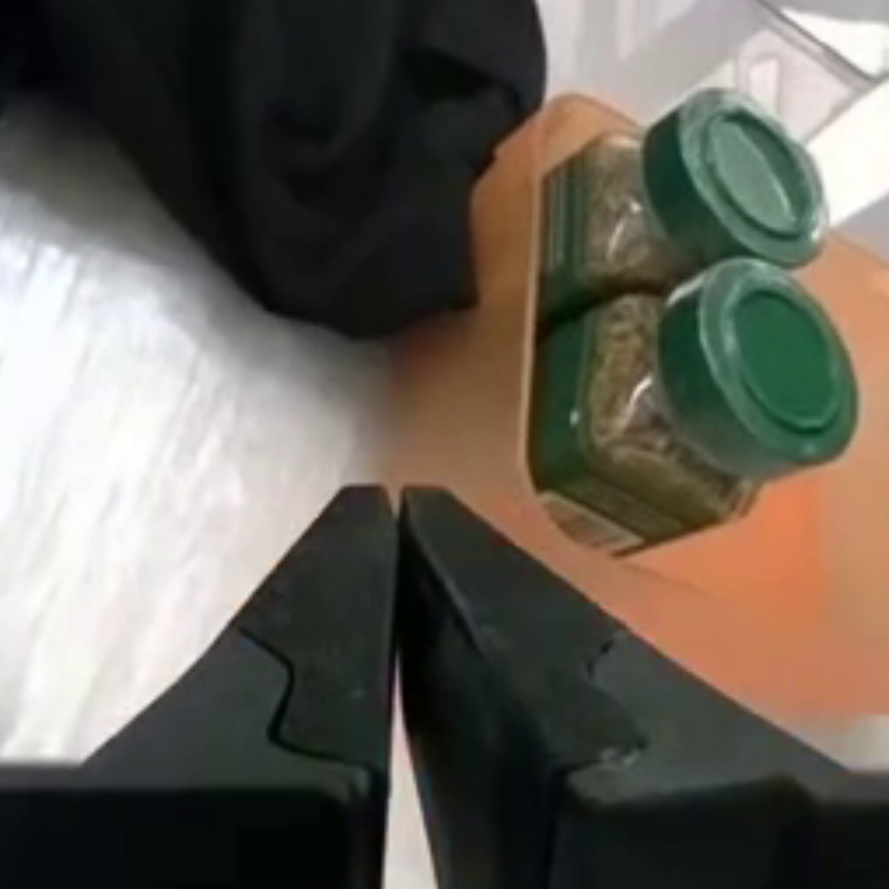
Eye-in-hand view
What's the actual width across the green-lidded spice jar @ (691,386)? Around 0.069 metres.
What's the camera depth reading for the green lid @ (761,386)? Around 0.221 metres.
